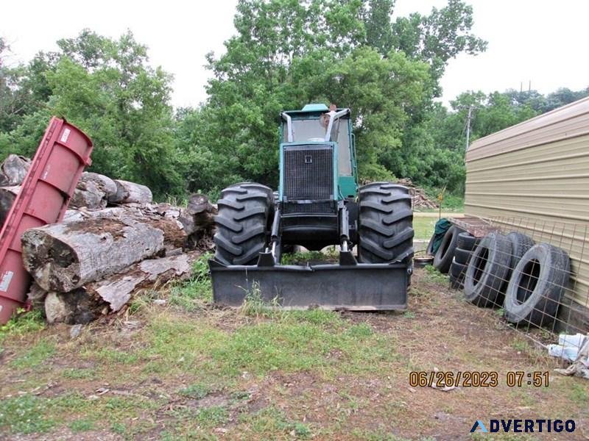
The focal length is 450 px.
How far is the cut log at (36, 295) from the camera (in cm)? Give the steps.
Edge pixels: (34, 282), (34, 309)
Real size ≈ 28.9 cm
Apparent size = 309 − 282 = 27 px
Distance = focal length × real size / apparent size = 450 × 28.9 / 27 = 481.7 cm
